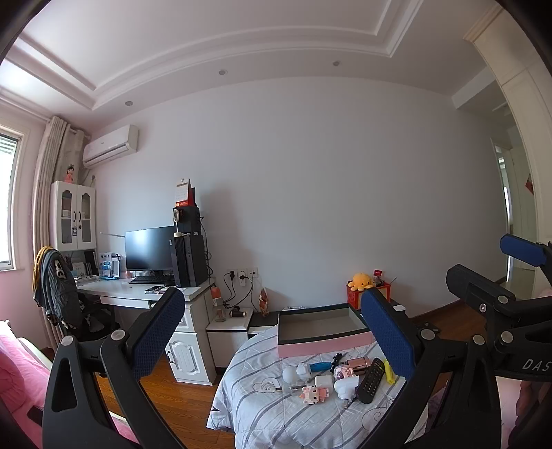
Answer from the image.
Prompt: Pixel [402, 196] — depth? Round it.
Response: Depth: 1.68 m.

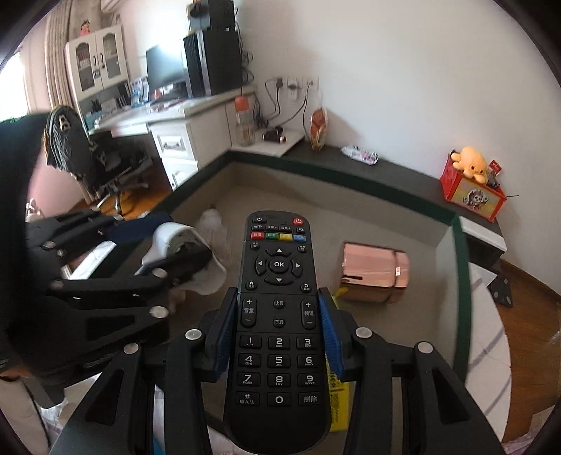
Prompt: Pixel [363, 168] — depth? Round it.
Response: Depth: 0.91 m.

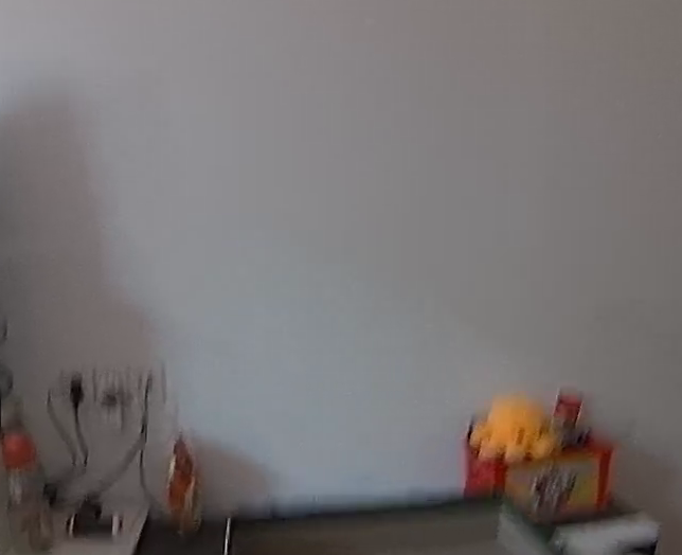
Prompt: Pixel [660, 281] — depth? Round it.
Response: Depth: 1.69 m.

